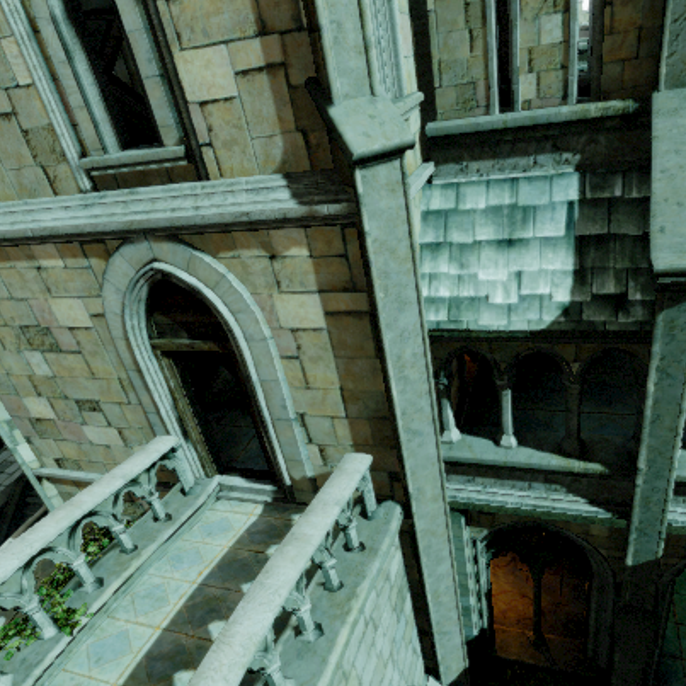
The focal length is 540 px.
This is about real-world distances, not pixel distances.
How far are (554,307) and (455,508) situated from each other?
397 cm

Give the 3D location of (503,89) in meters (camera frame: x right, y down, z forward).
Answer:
(2.87, -4.47, 9.74)

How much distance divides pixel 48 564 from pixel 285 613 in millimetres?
11481

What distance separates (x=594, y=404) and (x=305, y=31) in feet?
27.7

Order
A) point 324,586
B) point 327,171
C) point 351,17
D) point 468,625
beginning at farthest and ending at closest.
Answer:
point 468,625, point 324,586, point 327,171, point 351,17

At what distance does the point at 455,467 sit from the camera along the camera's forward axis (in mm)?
8832

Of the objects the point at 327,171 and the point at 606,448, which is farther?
the point at 606,448

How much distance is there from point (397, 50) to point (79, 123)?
12.6 ft

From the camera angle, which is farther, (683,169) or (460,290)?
(460,290)

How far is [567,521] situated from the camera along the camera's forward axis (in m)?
8.61

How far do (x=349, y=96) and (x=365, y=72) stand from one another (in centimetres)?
26

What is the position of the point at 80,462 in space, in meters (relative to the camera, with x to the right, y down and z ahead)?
(-4.69, 2.18, 10.02)

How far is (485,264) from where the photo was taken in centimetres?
732

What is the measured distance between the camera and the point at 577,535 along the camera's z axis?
8.69 m

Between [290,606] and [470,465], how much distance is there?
4.22 m

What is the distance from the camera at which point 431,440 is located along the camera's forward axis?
704cm

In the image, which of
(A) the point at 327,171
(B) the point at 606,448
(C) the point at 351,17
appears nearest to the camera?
(C) the point at 351,17

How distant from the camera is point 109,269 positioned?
23.8 ft

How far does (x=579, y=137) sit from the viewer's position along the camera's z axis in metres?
7.00

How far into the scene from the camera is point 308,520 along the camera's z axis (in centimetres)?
586

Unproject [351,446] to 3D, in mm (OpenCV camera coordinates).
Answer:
(140, 1451, 7463)

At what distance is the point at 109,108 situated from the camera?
6664mm

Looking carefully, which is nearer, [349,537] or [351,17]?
[351,17]
